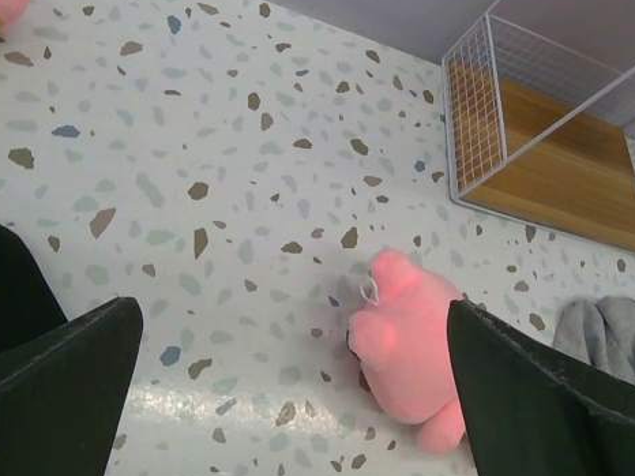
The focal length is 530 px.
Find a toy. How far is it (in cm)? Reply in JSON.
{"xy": [397, 336], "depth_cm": 37.2}
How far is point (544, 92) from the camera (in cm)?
68.3
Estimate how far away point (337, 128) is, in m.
0.53
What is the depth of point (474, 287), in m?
0.52
